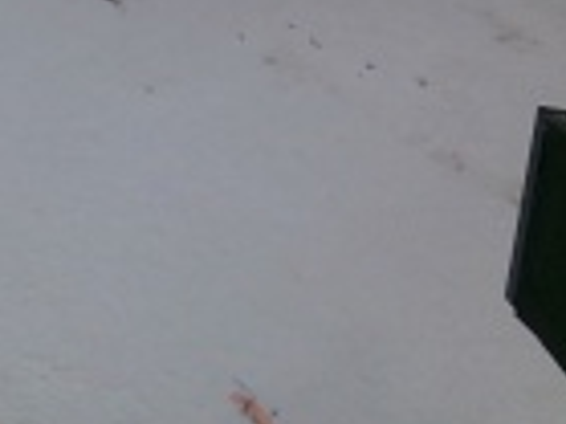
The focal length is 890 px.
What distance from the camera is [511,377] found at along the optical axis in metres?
0.184

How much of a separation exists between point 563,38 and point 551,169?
0.194m

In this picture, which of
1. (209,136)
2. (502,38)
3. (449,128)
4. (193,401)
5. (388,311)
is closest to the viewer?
(193,401)

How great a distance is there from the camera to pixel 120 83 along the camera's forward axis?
223 mm

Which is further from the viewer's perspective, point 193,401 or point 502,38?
point 502,38

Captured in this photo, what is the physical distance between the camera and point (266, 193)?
206 millimetres

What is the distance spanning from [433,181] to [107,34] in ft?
0.305

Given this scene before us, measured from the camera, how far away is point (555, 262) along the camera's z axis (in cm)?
10.4

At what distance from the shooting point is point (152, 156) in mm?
207

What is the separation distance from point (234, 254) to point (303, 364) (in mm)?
28

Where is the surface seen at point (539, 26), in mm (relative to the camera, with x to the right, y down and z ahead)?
(76, -57, 287)

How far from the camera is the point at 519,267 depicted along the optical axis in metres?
0.111

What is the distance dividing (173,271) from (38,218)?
3.1 cm

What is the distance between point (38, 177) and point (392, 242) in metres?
0.079

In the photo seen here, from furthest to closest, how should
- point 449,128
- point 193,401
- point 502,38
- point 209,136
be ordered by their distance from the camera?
point 502,38
point 449,128
point 209,136
point 193,401

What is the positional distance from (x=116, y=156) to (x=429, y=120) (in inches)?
3.29

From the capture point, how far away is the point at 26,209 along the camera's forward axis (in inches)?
7.27

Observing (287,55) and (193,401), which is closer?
(193,401)

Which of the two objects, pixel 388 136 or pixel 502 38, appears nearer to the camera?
pixel 388 136

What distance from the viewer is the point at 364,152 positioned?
0.735 feet

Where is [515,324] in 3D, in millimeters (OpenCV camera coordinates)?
(44, 21, 194)

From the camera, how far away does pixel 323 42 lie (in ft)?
0.840

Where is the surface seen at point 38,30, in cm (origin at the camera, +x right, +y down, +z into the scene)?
(-6.6, -4.9, 23.3)
